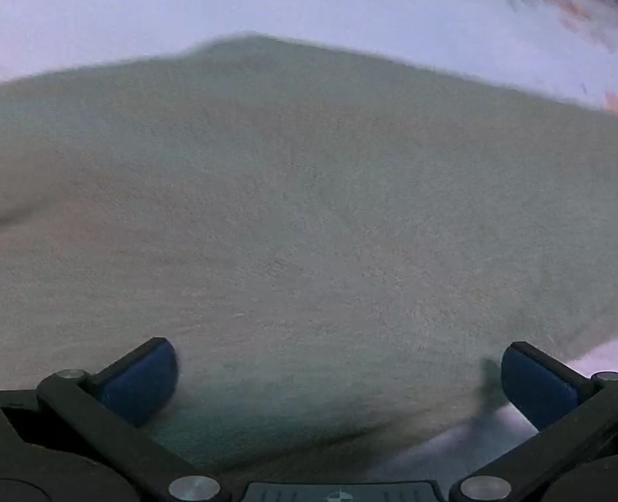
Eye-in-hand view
So which is further, pixel (237,224) or pixel (469,93)?
A: pixel (469,93)
B: pixel (237,224)
A
Which is closer: pixel (569,400), pixel (442,149)?
A: pixel (442,149)
B: pixel (569,400)
B
What depth does the camera see pixel (230,132) at?
A: 102.7 cm
B: 217.4 cm
C: 48.5 cm
D: 22.9 cm
D
Estimate the real-world distance between pixel (254,370) and pixel (237,224).
A: 1.6 cm
B: 6.5 cm
C: 3.2 cm
D: 0.8 cm
B
Find the distance between pixel (254,370) and the camera.
A: 15.0 cm
B: 8.4 cm
C: 26.6 cm
D: 47.2 cm
A
I'm wondering how far pixel (165,184) is from pixel (442,149).
A: 31.9 cm
B: 14.7 cm
C: 69.1 cm
D: 149.8 cm
B
What's the distance to pixel (165,184) from the camera position?
A: 19.9 cm
B: 37.2 cm
C: 130.3 cm
D: 69.7 cm
A
